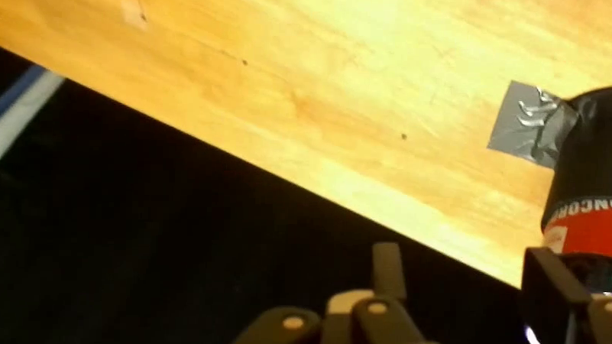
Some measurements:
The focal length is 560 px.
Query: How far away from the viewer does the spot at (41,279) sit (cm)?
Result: 69.3 cm
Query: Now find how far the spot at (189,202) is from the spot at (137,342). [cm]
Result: 18.4 cm
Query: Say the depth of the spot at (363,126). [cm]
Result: 43.4 cm
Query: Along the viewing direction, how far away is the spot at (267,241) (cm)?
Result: 73.1 cm
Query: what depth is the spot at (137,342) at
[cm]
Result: 66.2 cm
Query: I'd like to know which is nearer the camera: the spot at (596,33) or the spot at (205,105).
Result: the spot at (596,33)
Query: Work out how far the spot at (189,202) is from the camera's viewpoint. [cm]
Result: 74.7 cm
